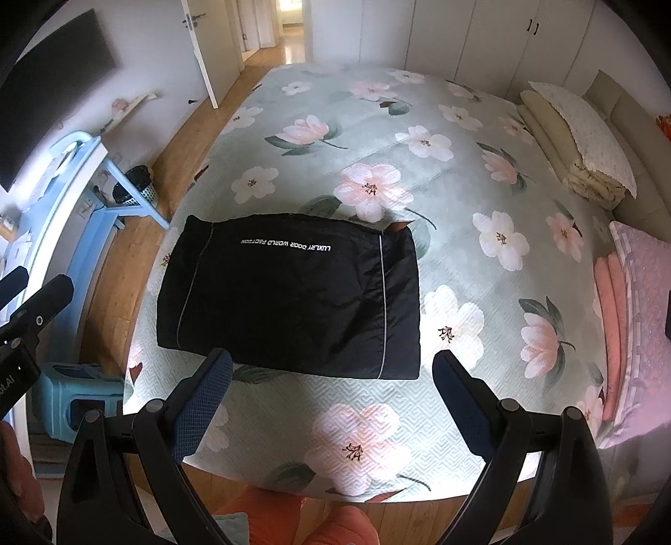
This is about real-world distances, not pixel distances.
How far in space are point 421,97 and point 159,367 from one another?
4.252 ft

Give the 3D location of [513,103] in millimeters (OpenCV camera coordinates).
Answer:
(1007, -996, 938)

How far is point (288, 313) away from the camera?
44.9 centimetres

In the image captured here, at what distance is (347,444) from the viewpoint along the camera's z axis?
41.1 cm

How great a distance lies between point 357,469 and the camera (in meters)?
0.391

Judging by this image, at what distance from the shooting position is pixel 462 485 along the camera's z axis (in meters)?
0.361

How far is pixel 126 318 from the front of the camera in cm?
105.1

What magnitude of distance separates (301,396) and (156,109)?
2111mm

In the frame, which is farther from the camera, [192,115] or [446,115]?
[192,115]

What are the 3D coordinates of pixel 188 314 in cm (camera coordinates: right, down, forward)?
(-27.7, 6.6, 43.5)

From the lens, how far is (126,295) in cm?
110.0

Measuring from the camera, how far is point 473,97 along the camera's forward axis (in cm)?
90.7

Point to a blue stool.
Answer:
[76,390]

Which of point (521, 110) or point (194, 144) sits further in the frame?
point (194, 144)

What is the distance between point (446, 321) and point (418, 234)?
0.698 ft

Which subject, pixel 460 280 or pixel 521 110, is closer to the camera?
pixel 460 280

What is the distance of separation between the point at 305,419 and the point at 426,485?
0.941 feet

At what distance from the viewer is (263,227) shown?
499mm
